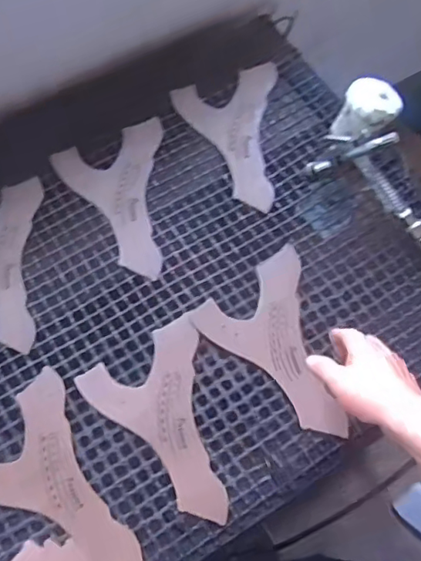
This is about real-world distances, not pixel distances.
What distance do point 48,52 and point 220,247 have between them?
38.1 centimetres

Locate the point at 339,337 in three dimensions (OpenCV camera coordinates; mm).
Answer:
(136, 62, 604)

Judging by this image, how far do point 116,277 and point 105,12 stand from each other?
14.93 inches

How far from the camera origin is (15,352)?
2.170 ft

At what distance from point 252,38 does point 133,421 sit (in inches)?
23.98

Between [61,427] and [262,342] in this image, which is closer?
[61,427]

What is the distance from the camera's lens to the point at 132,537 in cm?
58.3

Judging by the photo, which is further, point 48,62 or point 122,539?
point 48,62

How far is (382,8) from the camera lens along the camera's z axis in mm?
1176

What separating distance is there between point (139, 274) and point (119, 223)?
79 millimetres

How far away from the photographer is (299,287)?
2.370 feet

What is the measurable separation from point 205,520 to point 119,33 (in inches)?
26.33

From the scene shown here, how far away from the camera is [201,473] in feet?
2.023

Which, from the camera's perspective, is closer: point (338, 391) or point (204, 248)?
point (338, 391)

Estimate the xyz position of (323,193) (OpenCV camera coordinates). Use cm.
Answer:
(15.1, -11.5, 78.3)

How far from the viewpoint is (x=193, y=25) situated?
0.860 m

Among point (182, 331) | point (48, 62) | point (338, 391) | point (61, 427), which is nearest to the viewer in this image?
point (338, 391)

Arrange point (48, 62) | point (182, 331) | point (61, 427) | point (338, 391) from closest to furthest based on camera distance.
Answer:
point (338, 391), point (61, 427), point (182, 331), point (48, 62)

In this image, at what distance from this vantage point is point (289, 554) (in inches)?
45.22

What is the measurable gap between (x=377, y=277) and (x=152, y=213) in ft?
0.994

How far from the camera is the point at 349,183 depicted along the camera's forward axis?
30.19 inches

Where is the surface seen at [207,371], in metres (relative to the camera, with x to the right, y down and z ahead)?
(-0.004, 0.109, 0.671)

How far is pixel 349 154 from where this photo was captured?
0.735m
